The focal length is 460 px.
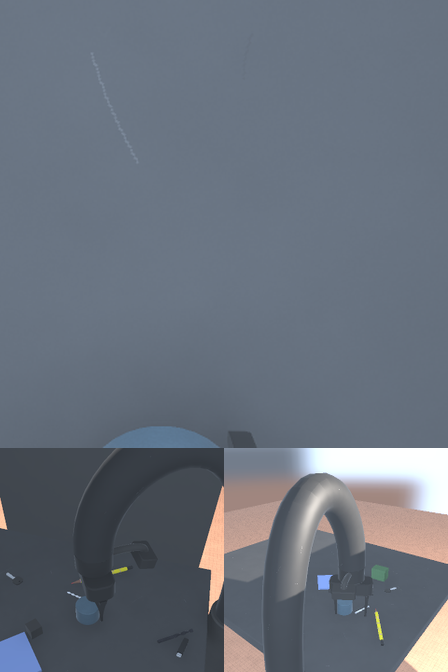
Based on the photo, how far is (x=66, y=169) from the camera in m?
0.112

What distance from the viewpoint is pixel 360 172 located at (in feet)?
0.416

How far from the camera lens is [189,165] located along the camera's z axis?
0.386 ft

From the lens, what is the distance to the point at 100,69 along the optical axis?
10.8 centimetres

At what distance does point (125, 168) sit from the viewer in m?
0.115

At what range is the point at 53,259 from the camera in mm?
116

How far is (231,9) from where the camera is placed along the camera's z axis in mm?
112

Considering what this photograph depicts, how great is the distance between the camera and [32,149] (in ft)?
0.357

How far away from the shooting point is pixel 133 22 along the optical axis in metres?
0.108
